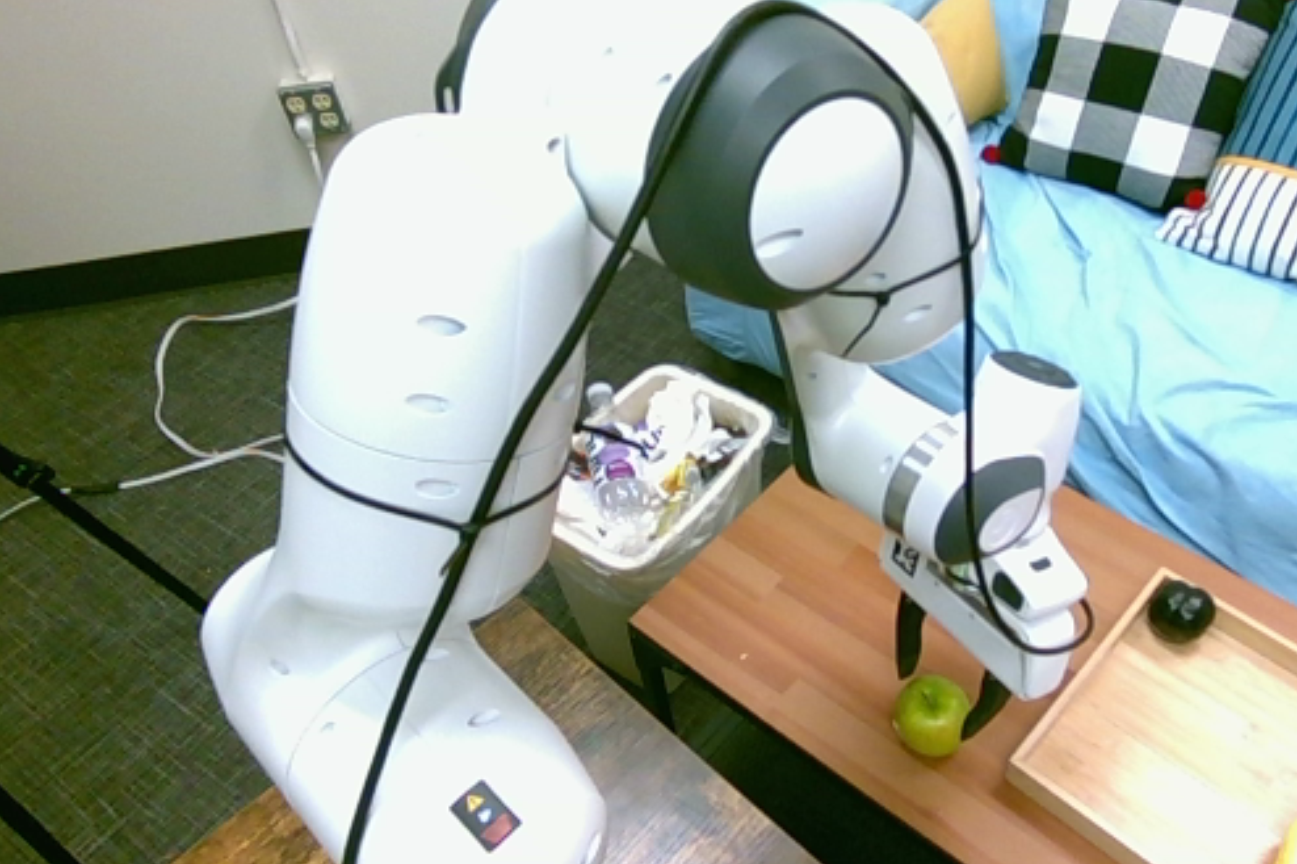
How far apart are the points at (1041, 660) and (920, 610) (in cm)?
15.1
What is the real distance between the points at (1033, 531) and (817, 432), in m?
0.193
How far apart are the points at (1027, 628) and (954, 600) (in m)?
0.091
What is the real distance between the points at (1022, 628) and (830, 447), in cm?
21.0
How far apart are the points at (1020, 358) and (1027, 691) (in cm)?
26.5
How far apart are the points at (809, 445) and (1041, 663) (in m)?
0.250
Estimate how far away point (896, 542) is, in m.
0.937
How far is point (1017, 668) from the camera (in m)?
0.831
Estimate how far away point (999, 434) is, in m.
0.732
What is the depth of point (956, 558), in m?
0.735
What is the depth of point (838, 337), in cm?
58.2
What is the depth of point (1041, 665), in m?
0.811
